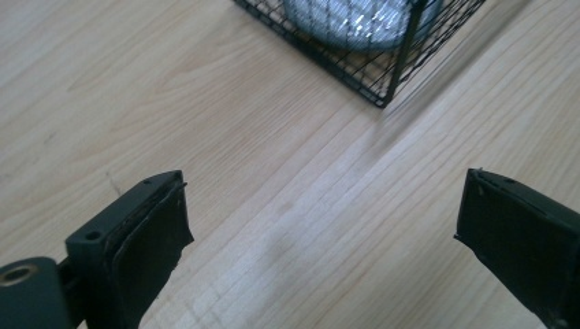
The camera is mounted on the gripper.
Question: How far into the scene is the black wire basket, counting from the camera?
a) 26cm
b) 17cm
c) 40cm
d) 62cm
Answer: b

